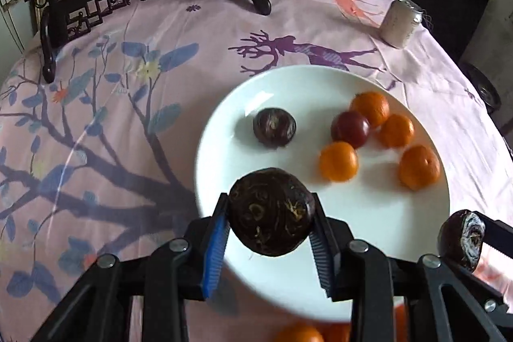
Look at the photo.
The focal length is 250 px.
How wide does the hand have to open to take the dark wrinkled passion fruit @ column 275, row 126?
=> Somewhere near 4.0 cm.
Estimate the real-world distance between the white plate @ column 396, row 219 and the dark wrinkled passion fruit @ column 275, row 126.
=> About 15.3 cm, straight-line.
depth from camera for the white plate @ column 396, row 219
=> Its depth is about 21.3 cm.
